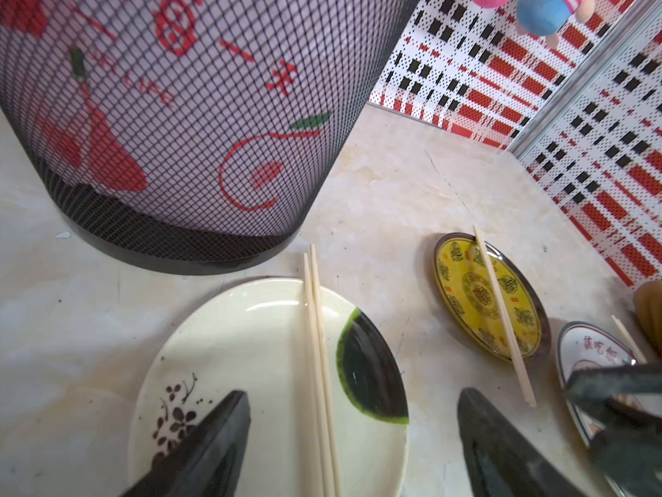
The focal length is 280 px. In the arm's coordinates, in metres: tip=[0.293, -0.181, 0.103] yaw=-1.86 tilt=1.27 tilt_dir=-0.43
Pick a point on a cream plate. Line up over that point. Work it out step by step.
Cream plate: at (230, 334)
Spot straight below the gripper: (285, 455)
Gap right in the picture: about -0.045 m
Gap up in the picture: about 0.054 m
Picture right, in the arm's axes = (cos(yaw), sin(yaw)) = (cos(-1.86), sin(-1.86)) = (-0.285, -0.958)
Picture up, in the arm's axes = (-sin(yaw), cos(yaw)) = (0.958, -0.285)
Move = gap right * picture right + gap up * picture up = -0.045 * (-0.285, -0.958) + 0.054 * (0.958, -0.285) = (0.065, 0.028) m
Target = tip + move = (0.293, -0.181) + (0.065, 0.028) = (0.358, -0.153) m
Length of the move = sqrt(0.065^2 + 0.028^2) = 0.071 m
Lined up to begin with (within 0.02 m)? 0.071 >= 0.02, so no
